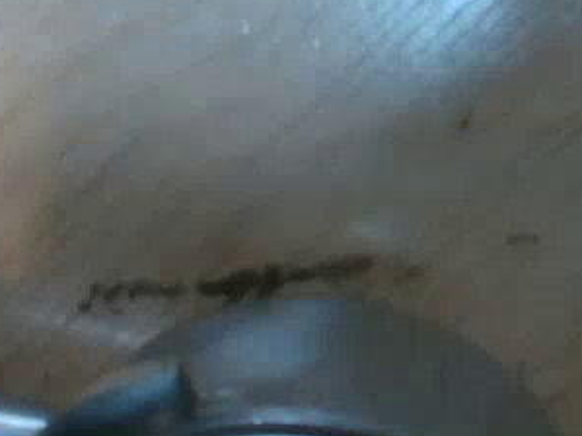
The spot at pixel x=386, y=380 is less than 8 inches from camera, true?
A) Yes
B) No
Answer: A
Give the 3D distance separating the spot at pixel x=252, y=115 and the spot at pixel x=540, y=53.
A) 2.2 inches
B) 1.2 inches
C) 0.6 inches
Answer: B
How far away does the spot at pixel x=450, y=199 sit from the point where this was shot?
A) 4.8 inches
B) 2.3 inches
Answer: A
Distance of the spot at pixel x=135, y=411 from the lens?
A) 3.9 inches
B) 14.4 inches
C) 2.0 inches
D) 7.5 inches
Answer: A
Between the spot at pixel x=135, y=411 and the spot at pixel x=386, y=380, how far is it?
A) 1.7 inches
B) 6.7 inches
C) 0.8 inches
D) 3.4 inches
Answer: C
